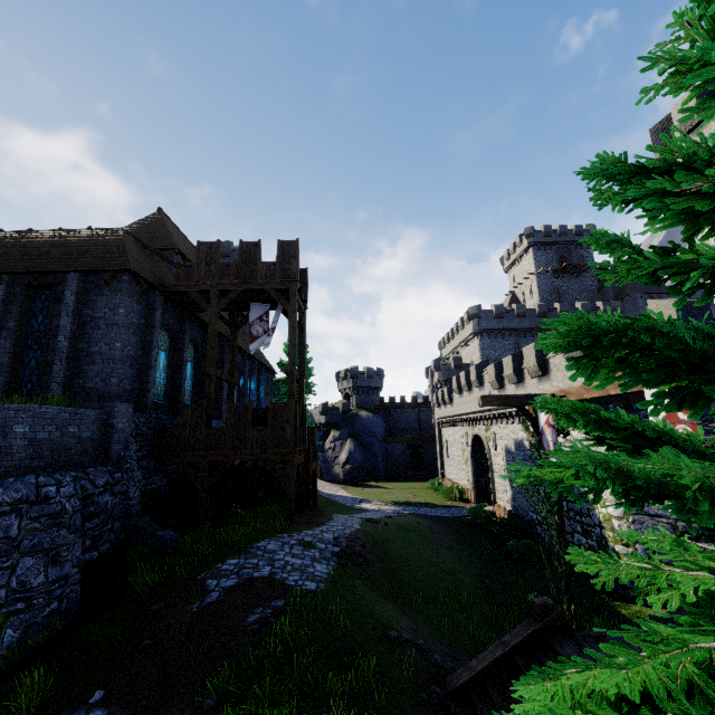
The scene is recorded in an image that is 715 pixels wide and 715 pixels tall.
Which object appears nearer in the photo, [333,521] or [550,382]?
[333,521]

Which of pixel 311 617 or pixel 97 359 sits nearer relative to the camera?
pixel 311 617

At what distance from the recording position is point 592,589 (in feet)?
50.8

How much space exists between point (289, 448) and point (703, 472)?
50.1 ft

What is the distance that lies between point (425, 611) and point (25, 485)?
39.7 feet

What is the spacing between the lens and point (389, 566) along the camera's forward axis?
13656 mm

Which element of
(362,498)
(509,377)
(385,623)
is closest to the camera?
(385,623)

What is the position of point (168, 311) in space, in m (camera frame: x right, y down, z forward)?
(-10.06, -2.46, 19.00)

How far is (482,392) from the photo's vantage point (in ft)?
97.5

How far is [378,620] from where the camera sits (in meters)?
9.16

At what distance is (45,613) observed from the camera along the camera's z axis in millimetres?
8406

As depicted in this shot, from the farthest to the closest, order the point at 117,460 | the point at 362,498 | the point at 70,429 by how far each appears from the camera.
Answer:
the point at 362,498 > the point at 117,460 > the point at 70,429

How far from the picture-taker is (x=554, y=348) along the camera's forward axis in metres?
2.24

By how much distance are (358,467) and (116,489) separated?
1602 inches

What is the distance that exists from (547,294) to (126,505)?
60483mm

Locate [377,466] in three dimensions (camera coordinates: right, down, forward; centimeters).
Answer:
(284, 1582, 5194)

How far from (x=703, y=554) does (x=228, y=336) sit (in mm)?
27052

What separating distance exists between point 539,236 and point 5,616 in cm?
6779

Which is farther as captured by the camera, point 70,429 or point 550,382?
point 550,382

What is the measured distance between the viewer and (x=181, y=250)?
85.8ft

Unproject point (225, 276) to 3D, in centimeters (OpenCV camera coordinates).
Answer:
(-649, -397, 1752)

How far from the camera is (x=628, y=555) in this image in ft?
11.8

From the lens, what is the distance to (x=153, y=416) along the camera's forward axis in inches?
663
